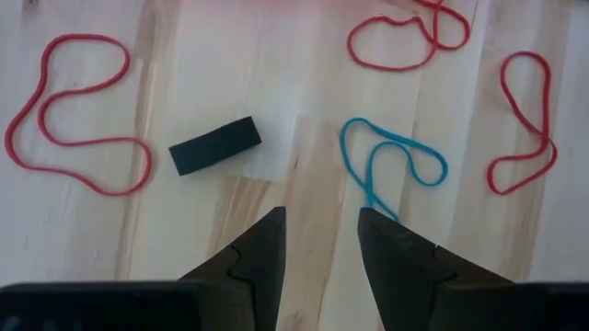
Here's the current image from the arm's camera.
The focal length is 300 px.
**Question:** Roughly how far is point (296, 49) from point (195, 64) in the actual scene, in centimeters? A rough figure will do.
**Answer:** 7 centimeters

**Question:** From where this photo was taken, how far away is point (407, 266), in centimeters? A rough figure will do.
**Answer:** 7 centimeters

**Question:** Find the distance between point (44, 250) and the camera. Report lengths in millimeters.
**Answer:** 185 millimeters

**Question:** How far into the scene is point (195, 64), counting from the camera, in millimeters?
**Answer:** 195 millimeters

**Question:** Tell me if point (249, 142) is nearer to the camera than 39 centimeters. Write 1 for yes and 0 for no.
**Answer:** 1

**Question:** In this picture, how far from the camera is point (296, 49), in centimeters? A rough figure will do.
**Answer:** 21 centimeters

